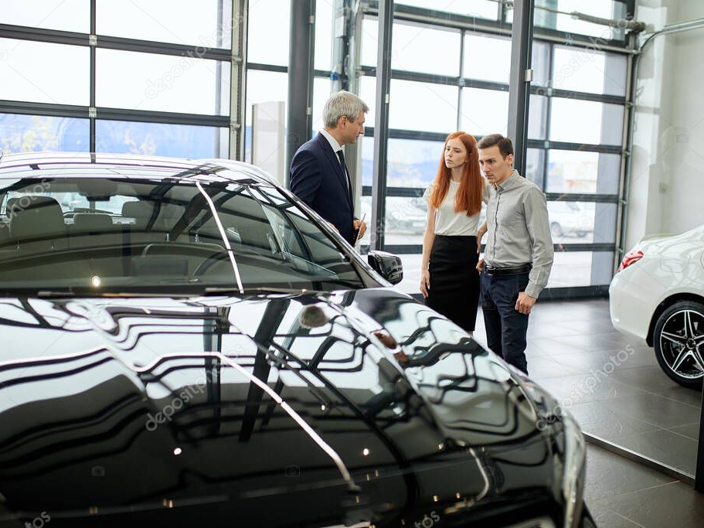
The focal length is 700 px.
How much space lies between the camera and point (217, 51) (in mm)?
7891

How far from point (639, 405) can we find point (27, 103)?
6.47m

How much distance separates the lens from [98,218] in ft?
7.09

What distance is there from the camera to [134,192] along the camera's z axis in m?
2.22

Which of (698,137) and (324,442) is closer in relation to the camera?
(324,442)

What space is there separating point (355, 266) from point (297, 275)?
0.22 meters

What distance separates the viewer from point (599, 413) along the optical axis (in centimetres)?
365

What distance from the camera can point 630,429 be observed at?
345 centimetres

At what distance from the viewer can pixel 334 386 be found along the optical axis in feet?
4.80

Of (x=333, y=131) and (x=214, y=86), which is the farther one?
(x=214, y=86)

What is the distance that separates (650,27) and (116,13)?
588 centimetres

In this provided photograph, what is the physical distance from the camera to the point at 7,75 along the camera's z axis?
7.06 metres

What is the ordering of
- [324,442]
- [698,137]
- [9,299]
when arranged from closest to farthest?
1. [324,442]
2. [9,299]
3. [698,137]

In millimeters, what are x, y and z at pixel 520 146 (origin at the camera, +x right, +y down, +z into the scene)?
(1013, -707, 4193)

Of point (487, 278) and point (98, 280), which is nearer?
point (98, 280)

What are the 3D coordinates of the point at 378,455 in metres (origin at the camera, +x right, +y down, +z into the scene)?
(0.05, 0.35, 1.28)

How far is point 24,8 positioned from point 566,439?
7.37m

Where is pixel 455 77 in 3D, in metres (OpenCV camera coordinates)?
(0.80, -1.43, 5.35)

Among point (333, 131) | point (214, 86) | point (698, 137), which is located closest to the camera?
point (698, 137)

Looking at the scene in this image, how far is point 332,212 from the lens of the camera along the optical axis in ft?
11.6

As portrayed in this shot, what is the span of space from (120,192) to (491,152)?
176 cm

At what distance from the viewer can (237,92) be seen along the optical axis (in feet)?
26.3

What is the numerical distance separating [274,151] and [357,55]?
165 cm
